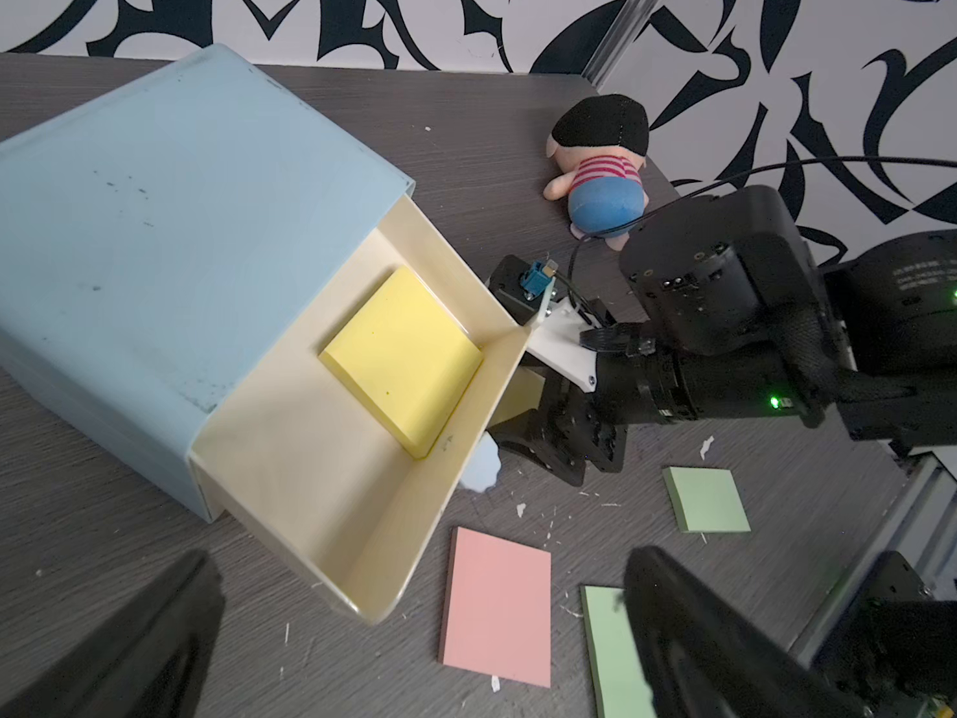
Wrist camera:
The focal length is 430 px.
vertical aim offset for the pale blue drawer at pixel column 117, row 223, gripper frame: 4.6 cm up
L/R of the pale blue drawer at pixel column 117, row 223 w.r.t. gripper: left
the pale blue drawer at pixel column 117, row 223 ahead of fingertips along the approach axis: 10.3 cm
